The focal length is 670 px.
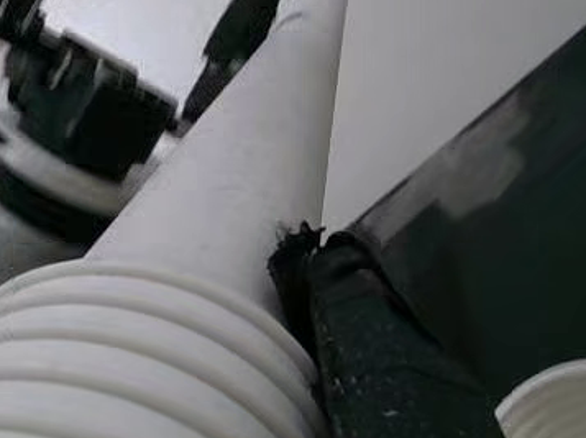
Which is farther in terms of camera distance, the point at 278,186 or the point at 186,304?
the point at 278,186

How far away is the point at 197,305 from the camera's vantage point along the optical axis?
7.3 centimetres

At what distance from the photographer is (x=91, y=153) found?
0.724 feet

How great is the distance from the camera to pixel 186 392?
69 millimetres

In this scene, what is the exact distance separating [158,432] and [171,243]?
3.4 centimetres

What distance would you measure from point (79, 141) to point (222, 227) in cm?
13.4

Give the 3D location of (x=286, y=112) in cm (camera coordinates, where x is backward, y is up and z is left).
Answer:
(-15.5, 2.5, 0.2)

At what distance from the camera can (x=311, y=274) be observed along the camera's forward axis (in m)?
0.090

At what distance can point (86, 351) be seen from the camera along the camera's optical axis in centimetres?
7.0

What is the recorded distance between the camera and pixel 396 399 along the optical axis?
0.067 m

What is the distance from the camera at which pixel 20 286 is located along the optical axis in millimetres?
79

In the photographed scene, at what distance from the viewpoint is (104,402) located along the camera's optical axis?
0.218ft

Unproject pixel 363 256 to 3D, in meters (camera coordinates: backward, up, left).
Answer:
(-0.093, -0.005, -0.009)

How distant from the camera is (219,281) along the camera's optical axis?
88 mm

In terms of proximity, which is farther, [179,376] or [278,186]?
[278,186]

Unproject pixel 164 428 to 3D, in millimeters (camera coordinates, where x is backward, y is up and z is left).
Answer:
(-66, -21, 13)

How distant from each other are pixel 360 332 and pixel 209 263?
0.025 meters

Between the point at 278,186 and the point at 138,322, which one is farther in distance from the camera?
the point at 278,186
